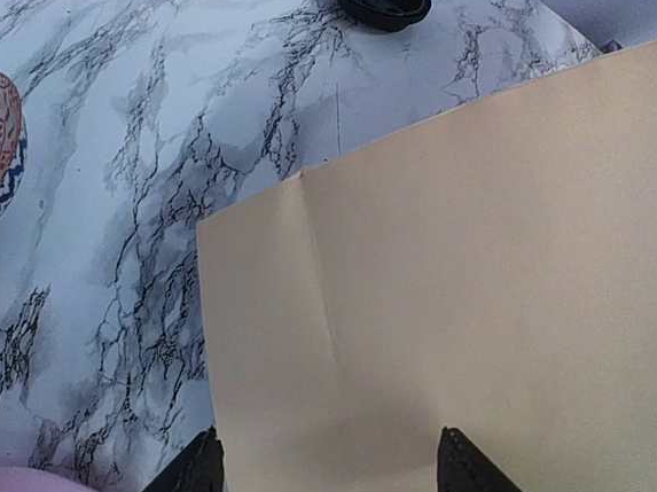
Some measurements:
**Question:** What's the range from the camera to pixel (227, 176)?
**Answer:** 234 millimetres

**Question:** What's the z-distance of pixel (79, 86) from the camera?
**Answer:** 226 millimetres

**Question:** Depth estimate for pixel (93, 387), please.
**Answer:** 184 millimetres

